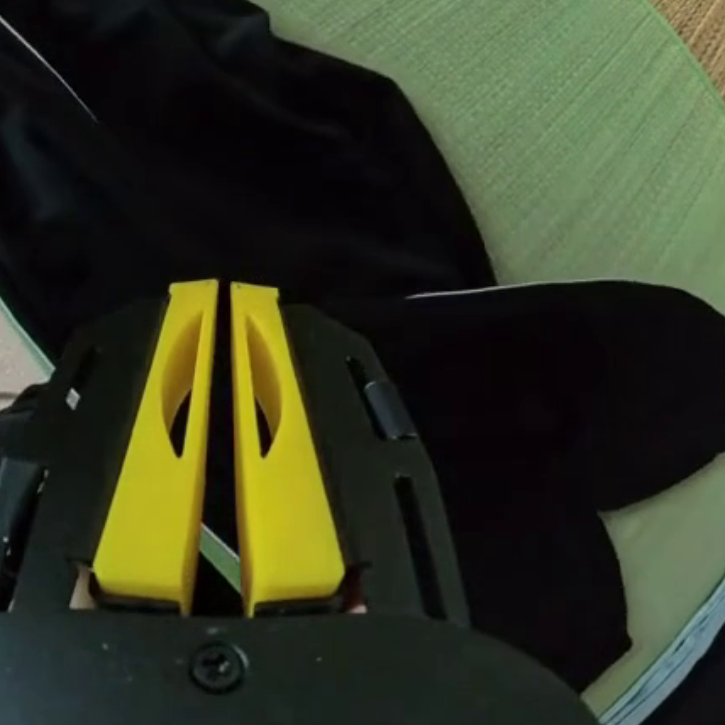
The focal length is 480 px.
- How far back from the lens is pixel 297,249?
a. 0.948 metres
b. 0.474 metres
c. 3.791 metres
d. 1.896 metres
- b.
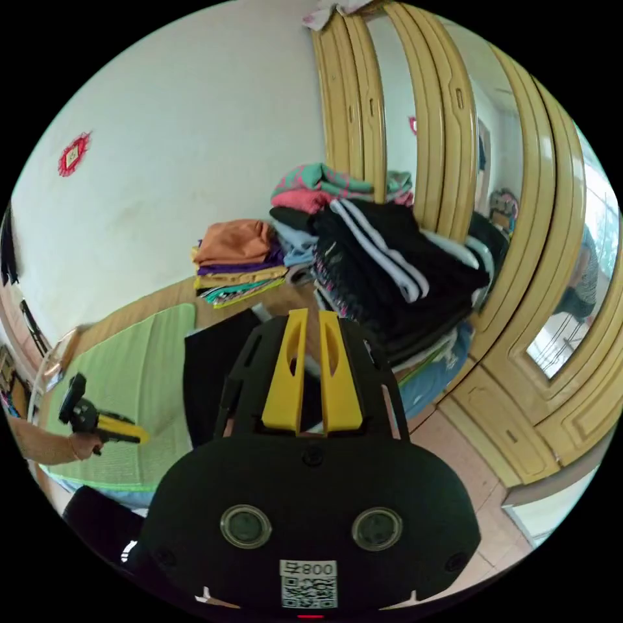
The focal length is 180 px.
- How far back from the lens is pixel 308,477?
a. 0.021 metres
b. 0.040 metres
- b.
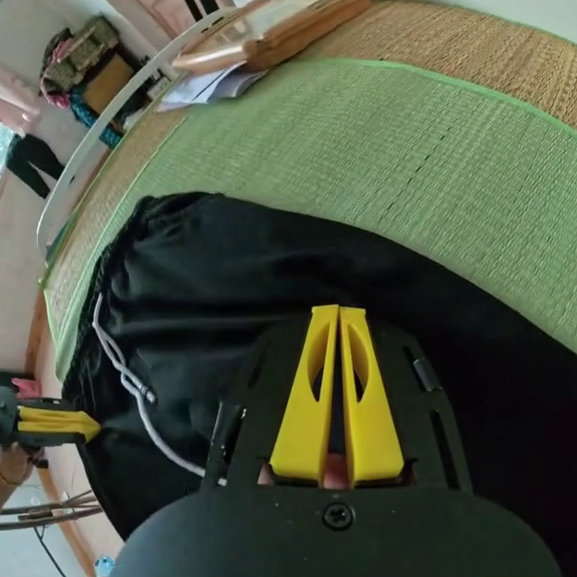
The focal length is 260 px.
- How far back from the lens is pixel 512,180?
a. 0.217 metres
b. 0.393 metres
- a.
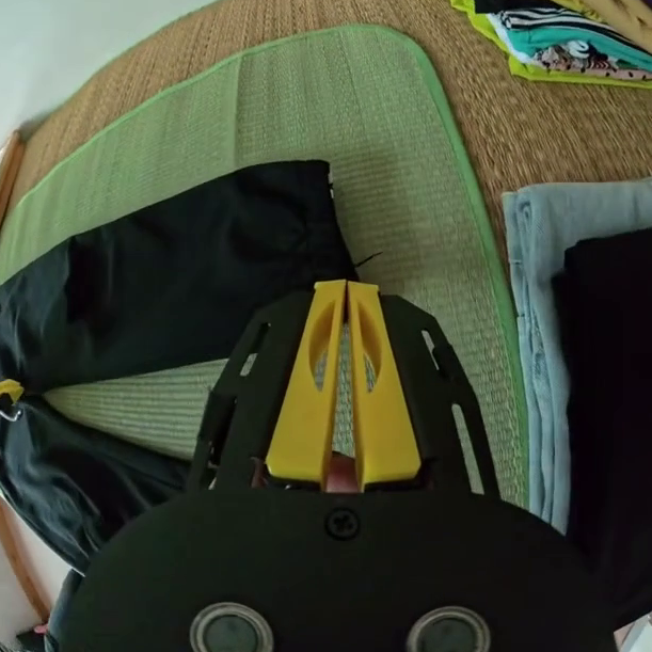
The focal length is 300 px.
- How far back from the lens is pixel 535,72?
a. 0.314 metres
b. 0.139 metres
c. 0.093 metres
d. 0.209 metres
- d.
